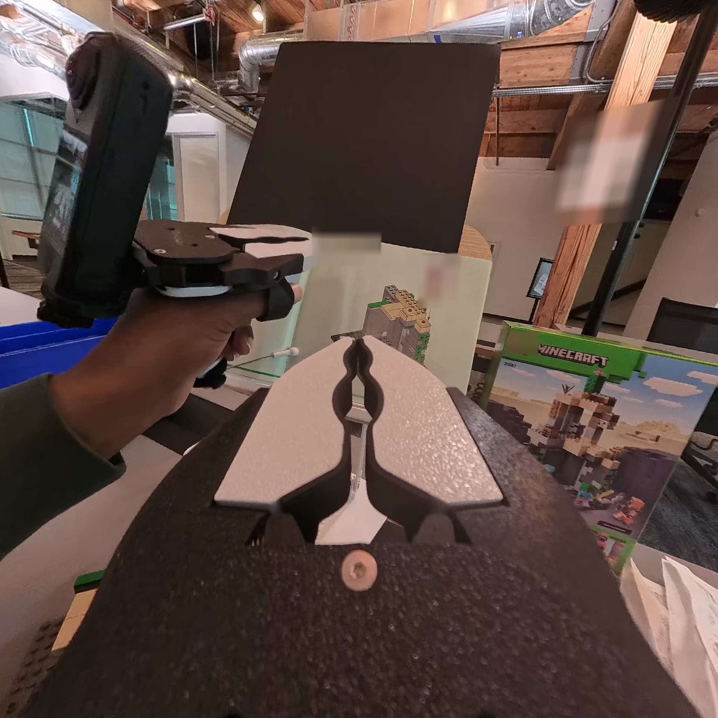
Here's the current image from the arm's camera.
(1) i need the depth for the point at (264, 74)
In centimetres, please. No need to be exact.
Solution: Close to 379 centimetres.
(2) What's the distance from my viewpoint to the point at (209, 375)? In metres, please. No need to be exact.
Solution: The point at (209, 375) sits about 0.24 metres away.
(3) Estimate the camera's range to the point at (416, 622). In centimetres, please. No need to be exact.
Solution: It's about 4 centimetres away.
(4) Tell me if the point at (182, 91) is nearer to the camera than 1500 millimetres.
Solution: no
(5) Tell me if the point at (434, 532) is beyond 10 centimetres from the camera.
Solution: no
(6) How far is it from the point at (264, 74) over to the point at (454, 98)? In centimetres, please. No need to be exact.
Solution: ~492 centimetres
